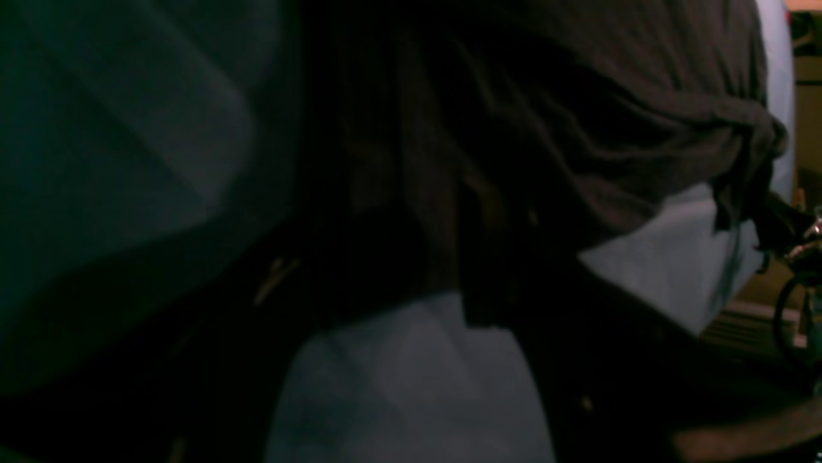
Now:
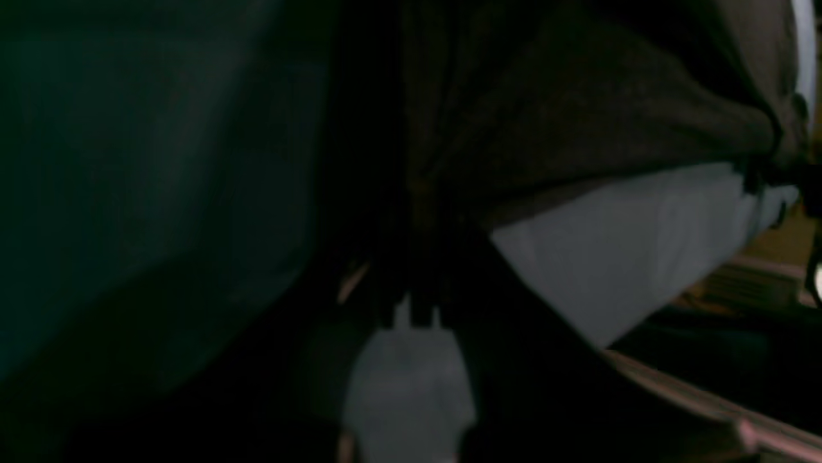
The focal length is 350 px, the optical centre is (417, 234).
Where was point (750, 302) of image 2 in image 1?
[745, 348]
